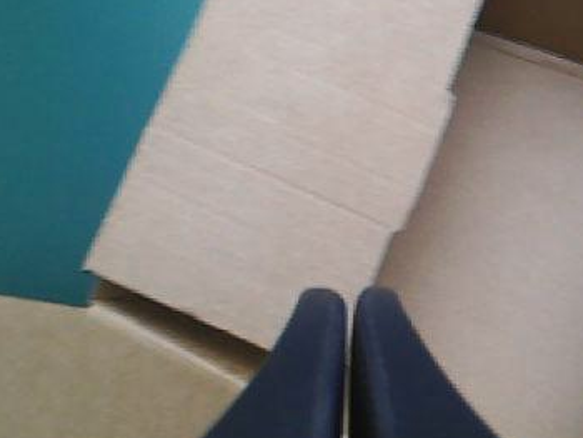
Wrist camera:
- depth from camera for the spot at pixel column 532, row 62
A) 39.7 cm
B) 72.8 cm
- A)
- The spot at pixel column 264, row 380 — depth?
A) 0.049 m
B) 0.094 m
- B)
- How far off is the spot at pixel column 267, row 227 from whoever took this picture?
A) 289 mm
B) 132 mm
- A)
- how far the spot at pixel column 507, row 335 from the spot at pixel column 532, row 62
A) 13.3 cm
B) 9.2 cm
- A)
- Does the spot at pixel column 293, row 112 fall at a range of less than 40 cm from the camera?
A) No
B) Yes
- B)
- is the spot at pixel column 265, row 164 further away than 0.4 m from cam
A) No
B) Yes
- A)
